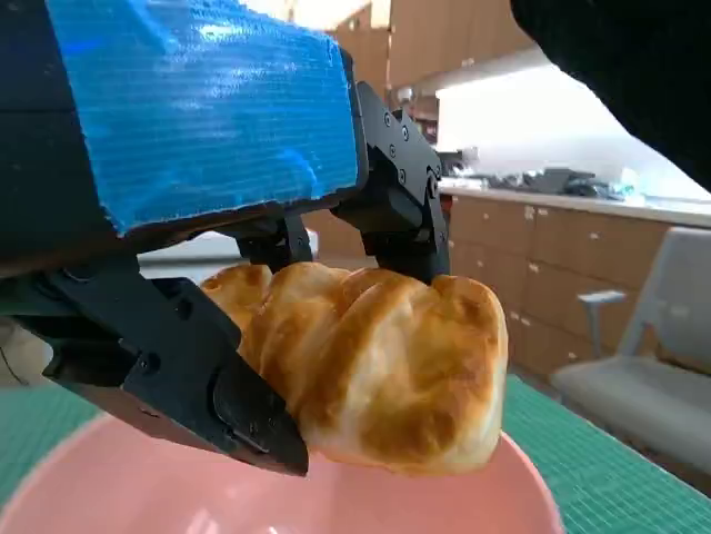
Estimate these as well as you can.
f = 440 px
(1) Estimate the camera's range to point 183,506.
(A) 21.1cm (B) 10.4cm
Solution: A
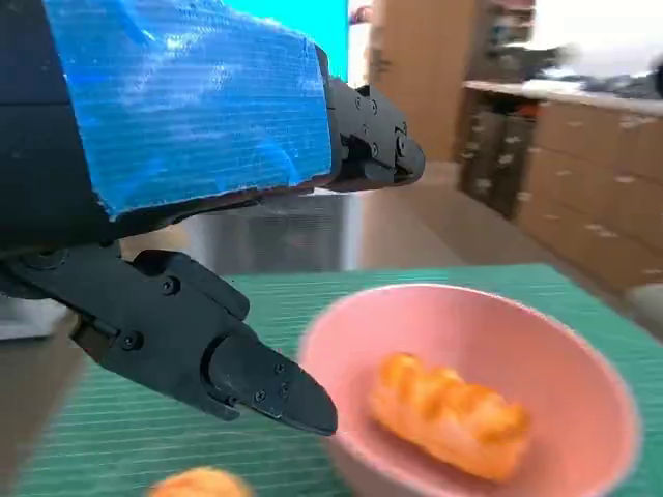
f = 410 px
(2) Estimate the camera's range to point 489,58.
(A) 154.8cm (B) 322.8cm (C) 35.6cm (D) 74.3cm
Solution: B
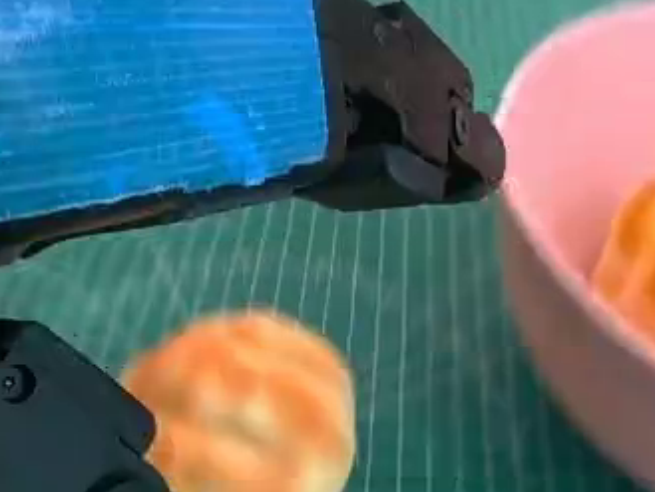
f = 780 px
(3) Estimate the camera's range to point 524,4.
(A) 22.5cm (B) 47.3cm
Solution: B
